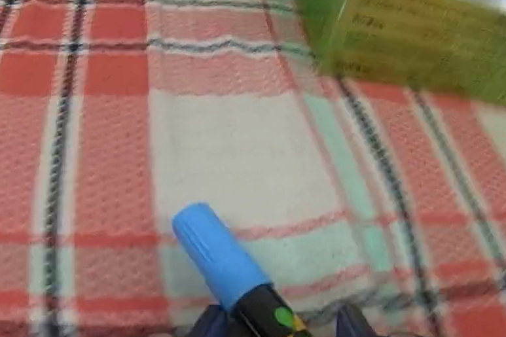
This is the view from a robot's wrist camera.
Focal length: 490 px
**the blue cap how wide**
15 mm.

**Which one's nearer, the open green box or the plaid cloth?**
The plaid cloth.

